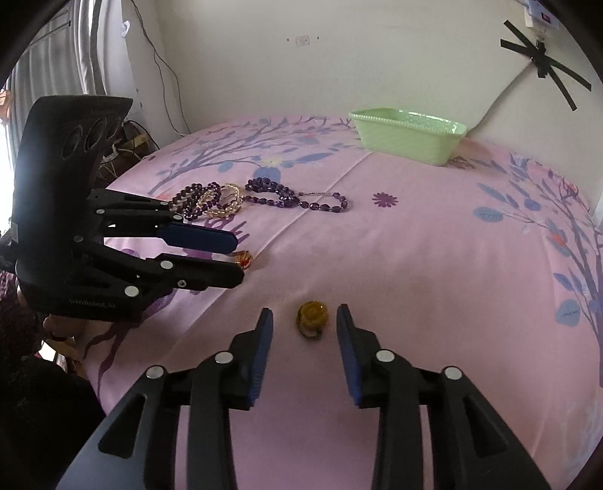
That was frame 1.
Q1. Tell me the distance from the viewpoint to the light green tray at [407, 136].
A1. 25.3cm

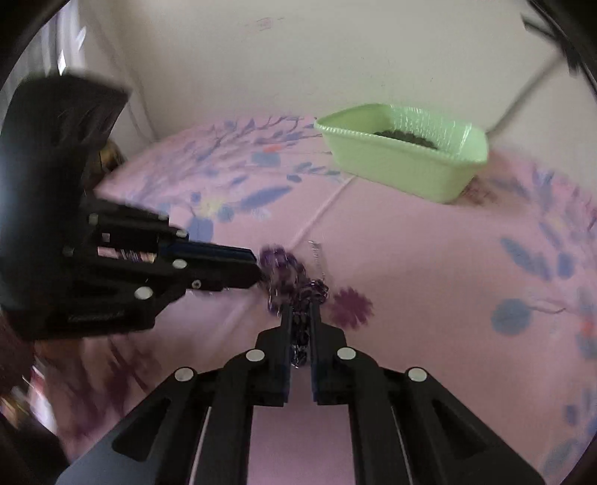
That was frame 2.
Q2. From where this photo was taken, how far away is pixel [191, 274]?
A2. 10.2cm

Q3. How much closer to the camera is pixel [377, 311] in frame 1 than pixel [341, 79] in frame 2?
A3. 15.3cm

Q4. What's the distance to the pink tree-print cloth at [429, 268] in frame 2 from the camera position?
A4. 13.5cm

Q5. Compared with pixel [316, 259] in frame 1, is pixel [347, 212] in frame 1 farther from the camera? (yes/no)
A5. Yes

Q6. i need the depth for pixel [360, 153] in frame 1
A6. 29.8cm

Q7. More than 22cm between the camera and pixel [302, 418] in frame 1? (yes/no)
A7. No

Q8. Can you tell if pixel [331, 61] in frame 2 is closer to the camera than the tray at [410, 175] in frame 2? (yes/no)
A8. No

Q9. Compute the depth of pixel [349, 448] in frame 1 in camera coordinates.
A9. 7.9cm

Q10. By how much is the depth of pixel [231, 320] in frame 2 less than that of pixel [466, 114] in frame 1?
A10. 16.1cm

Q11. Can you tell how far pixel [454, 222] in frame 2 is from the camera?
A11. 15.8cm

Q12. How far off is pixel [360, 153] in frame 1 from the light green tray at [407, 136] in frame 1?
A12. 7.3cm

